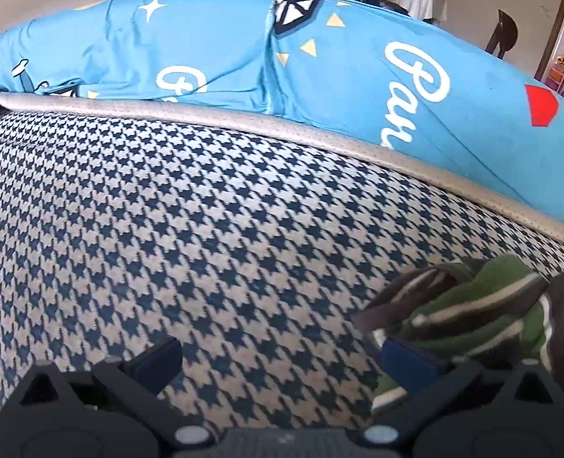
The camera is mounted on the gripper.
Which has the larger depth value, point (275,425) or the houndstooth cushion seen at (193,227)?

The houndstooth cushion seen at (193,227).

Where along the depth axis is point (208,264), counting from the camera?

25.1 centimeters.

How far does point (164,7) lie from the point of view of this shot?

35.0 centimeters.

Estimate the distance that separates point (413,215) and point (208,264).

20.4 centimeters.

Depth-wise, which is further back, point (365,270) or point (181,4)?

Point (181,4).

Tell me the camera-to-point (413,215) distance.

30.5 centimeters.

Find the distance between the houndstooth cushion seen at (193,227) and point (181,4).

32.7 centimeters.

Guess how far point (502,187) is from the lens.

35.0 centimeters.

